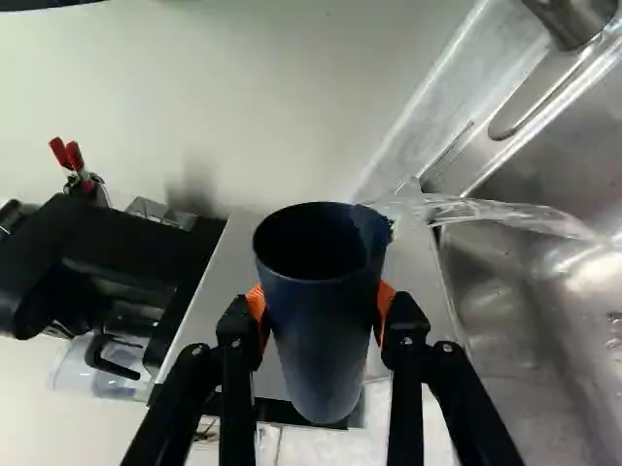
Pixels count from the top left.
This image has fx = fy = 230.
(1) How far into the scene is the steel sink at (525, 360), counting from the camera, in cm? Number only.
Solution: 28.0
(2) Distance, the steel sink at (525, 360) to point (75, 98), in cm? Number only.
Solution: 85.0
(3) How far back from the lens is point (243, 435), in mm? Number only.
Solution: 85
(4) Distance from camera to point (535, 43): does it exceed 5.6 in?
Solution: Yep
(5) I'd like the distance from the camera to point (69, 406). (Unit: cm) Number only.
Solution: 72.6
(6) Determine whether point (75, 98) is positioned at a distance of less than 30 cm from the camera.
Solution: Nope
